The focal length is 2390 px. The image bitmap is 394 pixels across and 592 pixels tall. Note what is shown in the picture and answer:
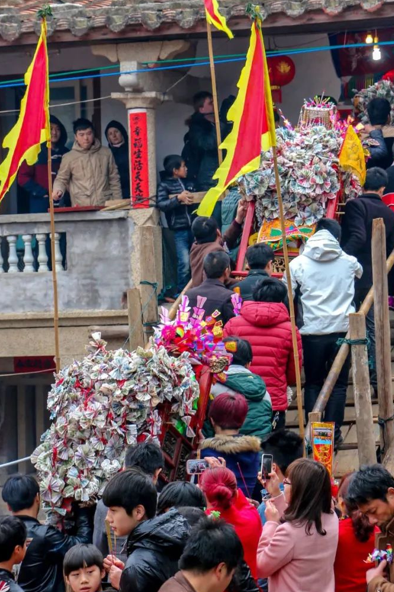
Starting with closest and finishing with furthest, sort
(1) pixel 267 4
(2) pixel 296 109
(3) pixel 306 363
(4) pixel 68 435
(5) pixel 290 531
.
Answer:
(5) pixel 290 531, (4) pixel 68 435, (3) pixel 306 363, (1) pixel 267 4, (2) pixel 296 109

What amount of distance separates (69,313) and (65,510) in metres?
8.43

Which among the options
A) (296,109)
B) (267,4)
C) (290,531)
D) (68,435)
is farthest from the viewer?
(296,109)

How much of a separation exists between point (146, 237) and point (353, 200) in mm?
1934

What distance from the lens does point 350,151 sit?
759 inches

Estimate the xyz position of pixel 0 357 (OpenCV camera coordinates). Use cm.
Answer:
(-215, 68, 2611)

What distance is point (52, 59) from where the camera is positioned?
982 inches

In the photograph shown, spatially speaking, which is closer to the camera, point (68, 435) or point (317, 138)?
point (68, 435)

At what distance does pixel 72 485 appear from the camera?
1346 centimetres

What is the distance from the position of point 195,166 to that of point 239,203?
382 cm

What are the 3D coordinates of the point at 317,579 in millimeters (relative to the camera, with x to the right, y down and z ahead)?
(512, 1210, 10175)

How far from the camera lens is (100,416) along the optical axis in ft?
44.8

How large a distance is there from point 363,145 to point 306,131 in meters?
1.51

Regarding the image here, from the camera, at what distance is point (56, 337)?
15.9m

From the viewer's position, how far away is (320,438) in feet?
42.5

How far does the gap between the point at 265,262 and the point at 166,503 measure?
646 cm

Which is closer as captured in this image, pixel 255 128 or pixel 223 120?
pixel 255 128

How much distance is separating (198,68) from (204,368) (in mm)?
10193

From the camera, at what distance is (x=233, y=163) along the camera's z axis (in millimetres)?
15541

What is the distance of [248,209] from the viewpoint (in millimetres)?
19267

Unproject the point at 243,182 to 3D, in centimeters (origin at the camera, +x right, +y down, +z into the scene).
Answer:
(37, -91, 1922)

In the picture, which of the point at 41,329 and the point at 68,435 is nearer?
the point at 68,435

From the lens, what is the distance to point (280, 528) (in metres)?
10.0
